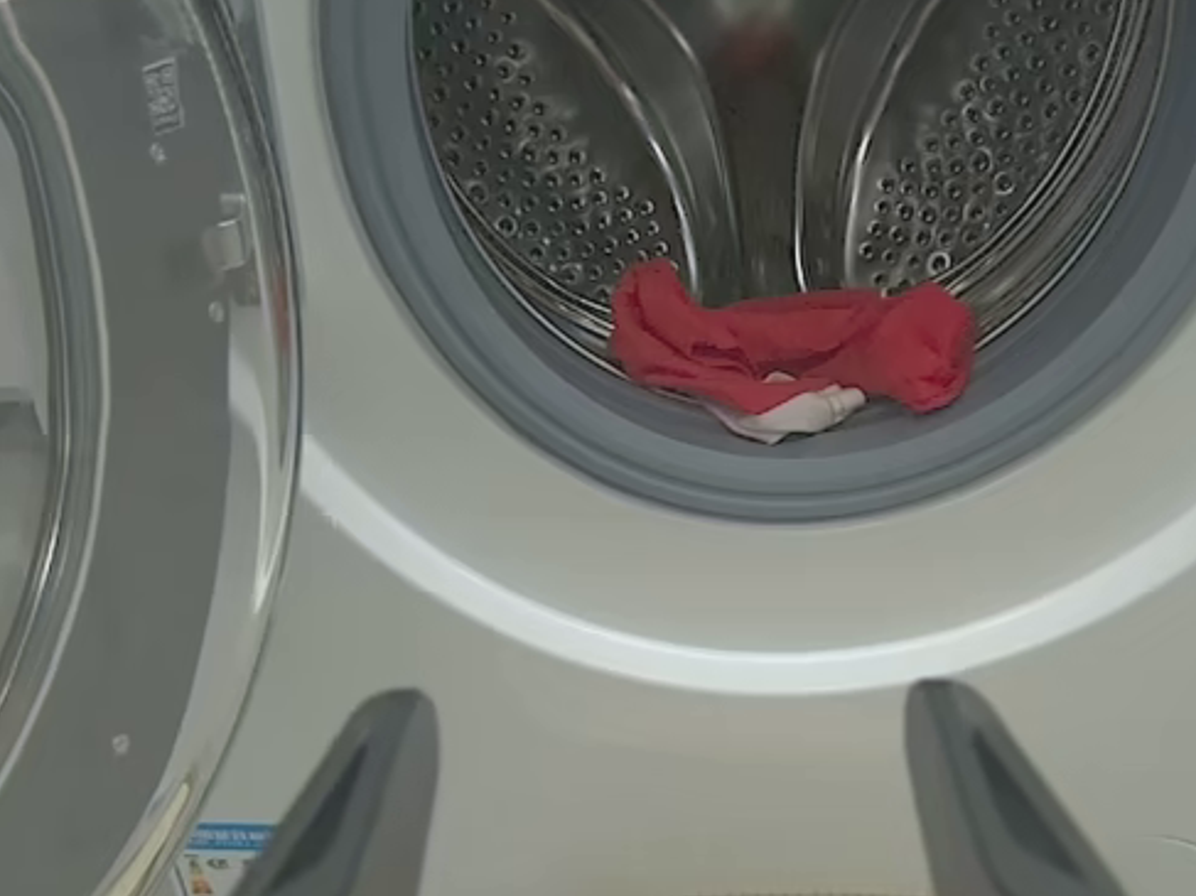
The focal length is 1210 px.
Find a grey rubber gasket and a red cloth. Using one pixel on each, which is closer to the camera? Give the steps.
Grey rubber gasket: pixel (644, 443), depth ≈ 45.5 cm
Red cloth: pixel (841, 339), depth ≈ 52.6 cm
Compare the depths: 45.5 < 52.6
Answer: grey rubber gasket
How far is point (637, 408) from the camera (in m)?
0.464
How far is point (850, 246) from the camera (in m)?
0.725
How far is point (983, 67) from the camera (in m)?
0.652
